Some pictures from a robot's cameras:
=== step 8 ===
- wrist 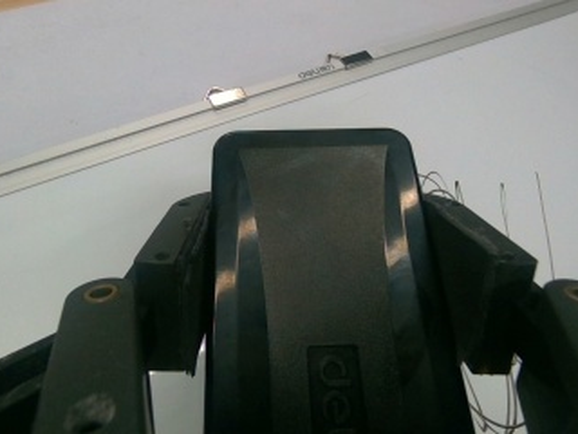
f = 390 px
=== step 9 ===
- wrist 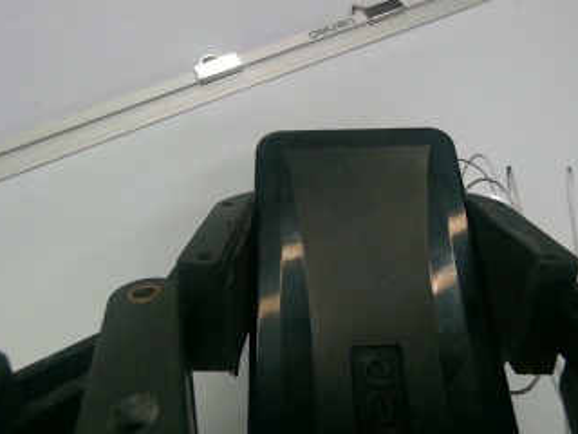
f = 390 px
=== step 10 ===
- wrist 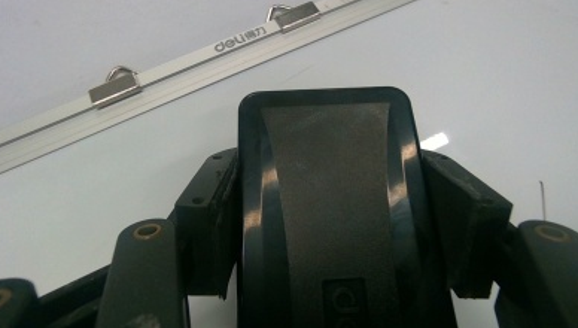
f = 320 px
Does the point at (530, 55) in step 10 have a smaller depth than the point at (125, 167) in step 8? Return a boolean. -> true
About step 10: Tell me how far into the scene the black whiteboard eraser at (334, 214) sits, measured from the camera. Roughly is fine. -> around 0.07 m
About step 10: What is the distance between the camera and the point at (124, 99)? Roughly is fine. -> around 0.13 m
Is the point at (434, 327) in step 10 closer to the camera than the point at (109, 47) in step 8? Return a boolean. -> true
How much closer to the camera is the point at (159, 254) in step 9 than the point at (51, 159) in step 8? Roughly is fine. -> 0.04 m
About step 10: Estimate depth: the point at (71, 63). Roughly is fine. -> around 0.15 m
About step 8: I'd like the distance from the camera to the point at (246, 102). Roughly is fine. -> around 0.20 m
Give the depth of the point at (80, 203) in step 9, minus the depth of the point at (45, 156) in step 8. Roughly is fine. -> -0.03 m
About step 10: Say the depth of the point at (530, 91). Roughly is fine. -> around 0.13 m
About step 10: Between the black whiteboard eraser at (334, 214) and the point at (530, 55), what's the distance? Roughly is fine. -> around 0.12 m
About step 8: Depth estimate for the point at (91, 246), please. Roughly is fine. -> around 0.16 m
